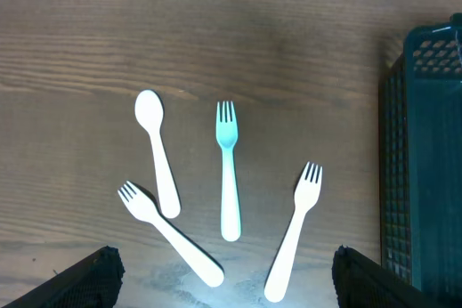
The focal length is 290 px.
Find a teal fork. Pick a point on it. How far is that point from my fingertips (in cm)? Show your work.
Where the fingertips would meet: at (221, 263), depth ≈ 9.5 cm
Teal fork: at (228, 169), depth ≈ 33.9 cm
Forward = object depth - fingertip depth = 33.9 - 9.5 = 24.4 cm
Right of the fingertips ≈ 0.6 cm
Down from the fingertips ≈ -2.4 cm
Total distance = √(forward² + right² + down²) = √(24.4² + 0.6² + (-2.4)²) = 24.5 cm
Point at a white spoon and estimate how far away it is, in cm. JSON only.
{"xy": [156, 160], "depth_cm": 34.8}
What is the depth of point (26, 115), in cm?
36.8
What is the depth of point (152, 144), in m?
0.351
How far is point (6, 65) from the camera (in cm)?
38.0
